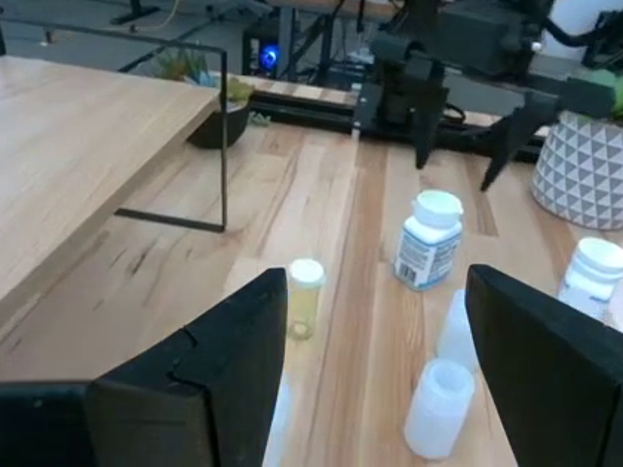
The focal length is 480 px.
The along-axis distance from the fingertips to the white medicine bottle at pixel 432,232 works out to 0.286 metres.
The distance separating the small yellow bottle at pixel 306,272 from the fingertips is 0.245 metres.
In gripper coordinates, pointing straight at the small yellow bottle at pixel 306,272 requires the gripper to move down.
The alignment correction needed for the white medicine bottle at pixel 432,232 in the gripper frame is 0.075 metres to the right and 0.107 metres down.
